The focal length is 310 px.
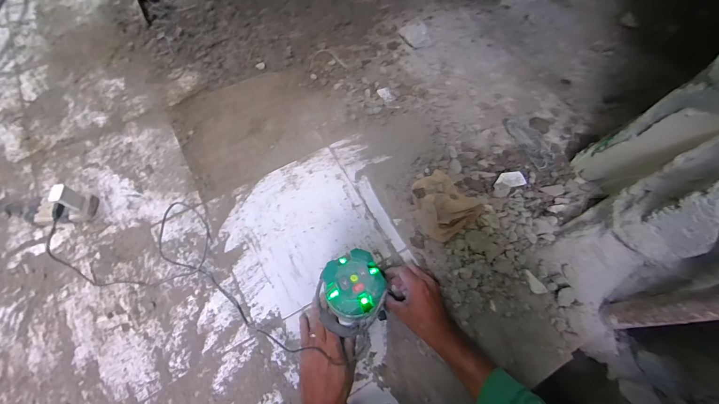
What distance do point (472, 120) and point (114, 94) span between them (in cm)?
94.4

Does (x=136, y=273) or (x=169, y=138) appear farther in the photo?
(x=169, y=138)

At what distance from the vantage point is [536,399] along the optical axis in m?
0.427

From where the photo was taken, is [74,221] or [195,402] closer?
[195,402]

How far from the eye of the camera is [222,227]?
649 mm

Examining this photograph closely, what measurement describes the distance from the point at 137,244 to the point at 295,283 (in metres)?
0.343

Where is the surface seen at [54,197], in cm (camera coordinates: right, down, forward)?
(-59.1, -1.0, 59.2)

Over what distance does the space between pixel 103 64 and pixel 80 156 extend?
31.0 cm

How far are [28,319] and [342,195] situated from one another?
64.3cm

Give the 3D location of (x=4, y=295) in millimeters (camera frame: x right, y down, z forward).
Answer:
(-689, 181, 593)

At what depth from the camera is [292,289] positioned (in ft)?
1.951

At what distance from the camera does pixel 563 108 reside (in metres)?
0.832

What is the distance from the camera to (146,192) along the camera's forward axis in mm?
683

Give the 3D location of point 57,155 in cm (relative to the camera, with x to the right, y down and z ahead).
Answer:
(-72.3, -11.2, 73.2)

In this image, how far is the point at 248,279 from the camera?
1.982 ft

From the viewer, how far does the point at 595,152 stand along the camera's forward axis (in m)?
0.672

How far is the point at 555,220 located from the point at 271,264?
0.582m

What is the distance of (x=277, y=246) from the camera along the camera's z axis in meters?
0.629

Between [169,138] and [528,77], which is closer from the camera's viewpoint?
[169,138]

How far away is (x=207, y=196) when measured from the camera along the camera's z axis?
679mm

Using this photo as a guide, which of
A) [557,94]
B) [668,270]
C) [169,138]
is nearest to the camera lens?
[668,270]

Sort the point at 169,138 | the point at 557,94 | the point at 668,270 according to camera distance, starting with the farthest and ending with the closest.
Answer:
the point at 557,94
the point at 169,138
the point at 668,270

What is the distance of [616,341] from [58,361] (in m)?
1.069
